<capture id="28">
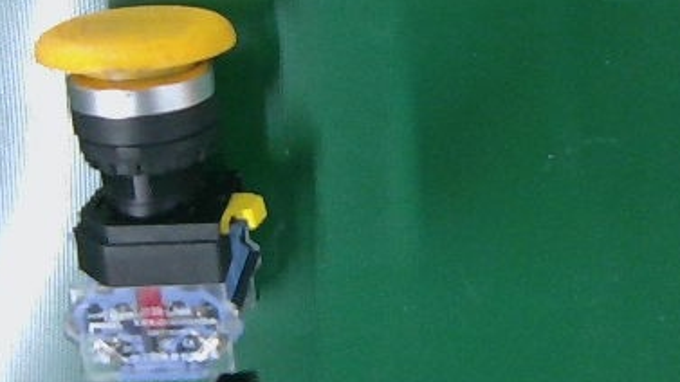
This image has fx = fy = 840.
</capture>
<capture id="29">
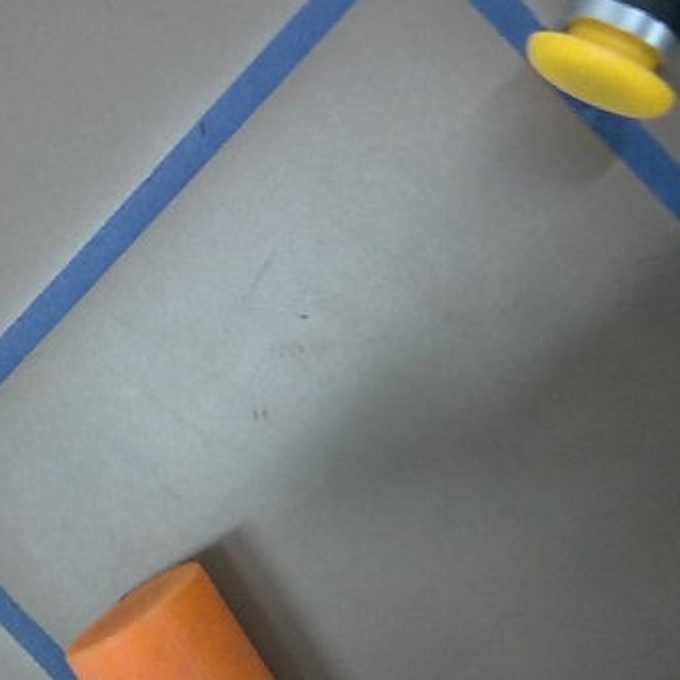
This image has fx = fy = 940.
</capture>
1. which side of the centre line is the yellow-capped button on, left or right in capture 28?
left
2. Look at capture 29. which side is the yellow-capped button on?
right
